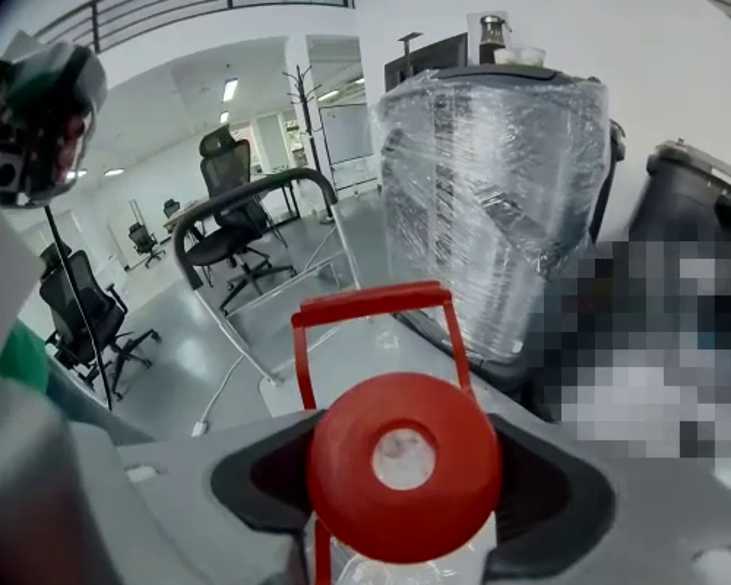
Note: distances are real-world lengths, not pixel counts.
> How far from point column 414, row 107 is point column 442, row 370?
83.2 cm
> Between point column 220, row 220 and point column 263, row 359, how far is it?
135.8 cm
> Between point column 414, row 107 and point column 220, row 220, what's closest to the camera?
point column 414, row 107
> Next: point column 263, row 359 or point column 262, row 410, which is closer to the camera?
point column 263, row 359
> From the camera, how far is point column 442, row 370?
74.6 cm
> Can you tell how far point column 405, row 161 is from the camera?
58.2 cm
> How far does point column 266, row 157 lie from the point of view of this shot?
676.8 cm
